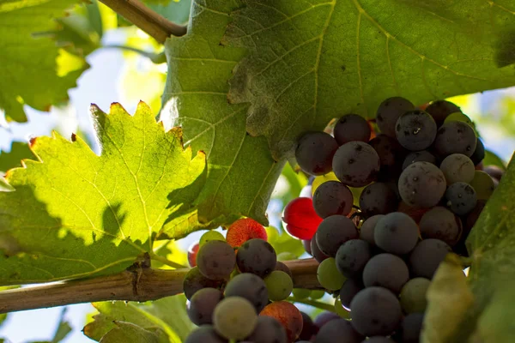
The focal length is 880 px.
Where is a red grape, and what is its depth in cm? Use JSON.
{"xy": [301, 218], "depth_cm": 32.6}
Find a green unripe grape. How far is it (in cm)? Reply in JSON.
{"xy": [234, 318], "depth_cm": 23.7}
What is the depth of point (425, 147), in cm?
30.3
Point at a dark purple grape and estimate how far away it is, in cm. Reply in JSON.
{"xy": [375, 311], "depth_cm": 24.9}
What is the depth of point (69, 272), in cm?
31.5
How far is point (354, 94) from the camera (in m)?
0.340
